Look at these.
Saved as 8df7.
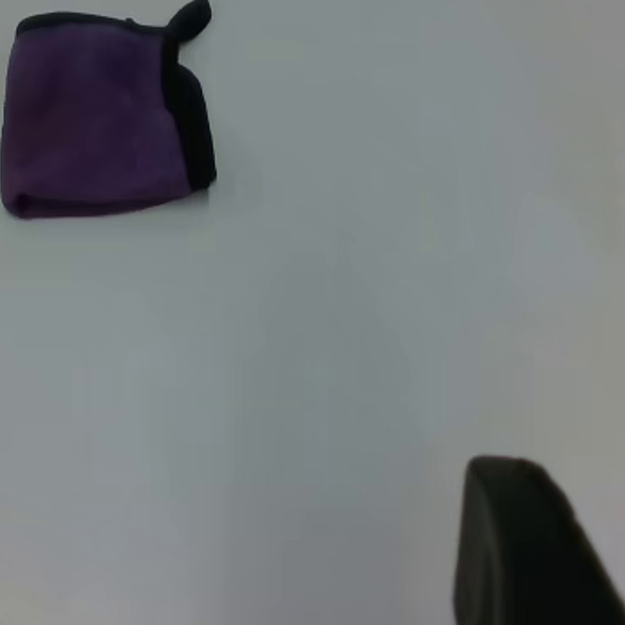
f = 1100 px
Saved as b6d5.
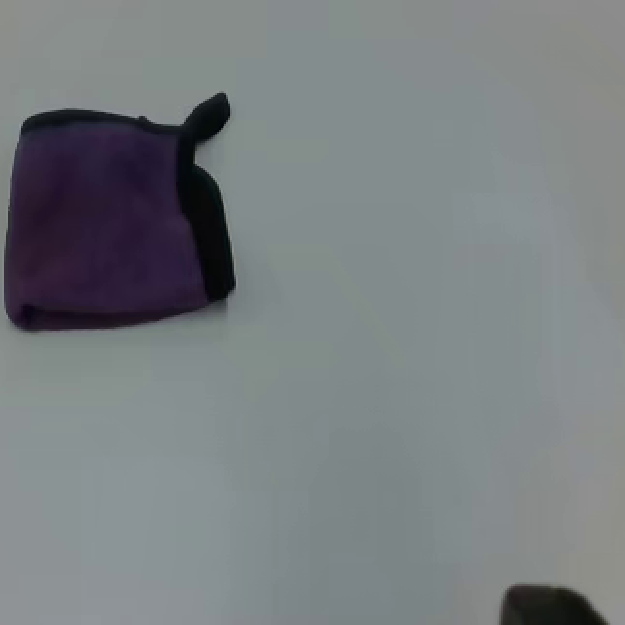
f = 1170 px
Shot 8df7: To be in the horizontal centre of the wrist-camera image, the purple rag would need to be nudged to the right.
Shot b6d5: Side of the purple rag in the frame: left.
